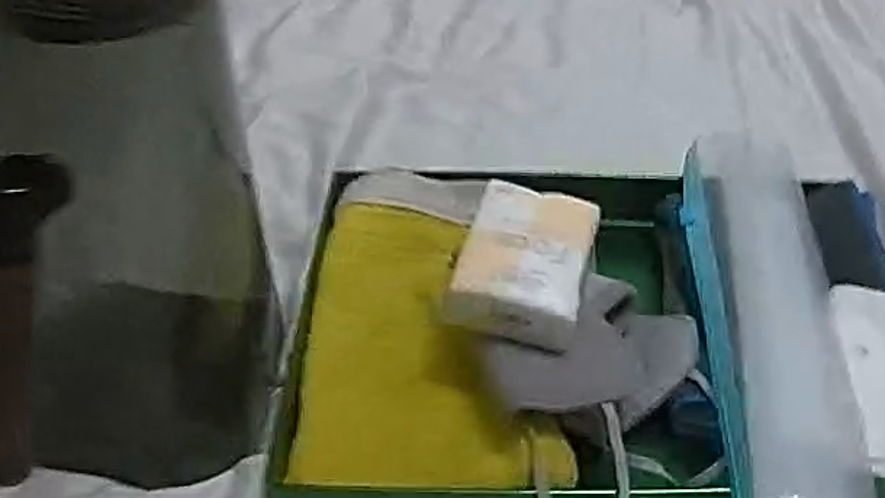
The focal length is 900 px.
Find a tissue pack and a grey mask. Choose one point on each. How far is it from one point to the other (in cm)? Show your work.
Tissue pack: pixel (527, 262), depth ~ 34.8 cm
Grey mask: pixel (592, 356), depth ~ 34.9 cm
Gap in the image plane ~ 4.5 cm
Depth gap = 34.9 - 34.8 = 0.1 cm
Distance = sqrt(gap in the image plane**2 + depth gap**2) = sqrt(4.5**2 + 0.1**2) = 4.5 cm
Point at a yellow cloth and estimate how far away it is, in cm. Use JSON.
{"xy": [396, 363], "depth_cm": 37.4}
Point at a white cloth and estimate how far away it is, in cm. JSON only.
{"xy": [875, 356], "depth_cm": 35.6}
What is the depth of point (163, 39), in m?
0.25
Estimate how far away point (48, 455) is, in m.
0.33
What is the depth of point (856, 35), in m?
0.67
